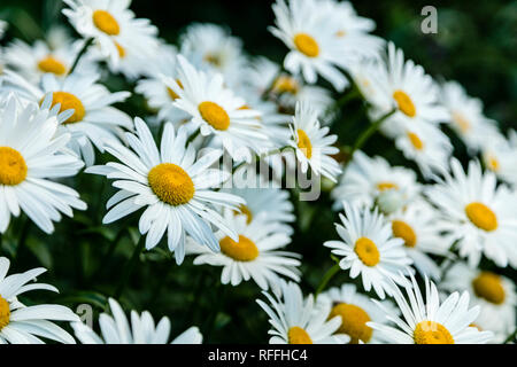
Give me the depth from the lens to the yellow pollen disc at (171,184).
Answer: 14.9 in, roughly.
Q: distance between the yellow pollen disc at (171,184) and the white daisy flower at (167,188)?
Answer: About 0.1 in.
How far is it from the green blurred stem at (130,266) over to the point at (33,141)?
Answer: 2.7 in or so.
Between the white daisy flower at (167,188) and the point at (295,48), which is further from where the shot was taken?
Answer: The point at (295,48).
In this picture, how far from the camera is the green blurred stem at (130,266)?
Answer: It's roughly 15.5 in from the lens.
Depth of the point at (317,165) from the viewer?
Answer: I'd estimate 16.1 in.
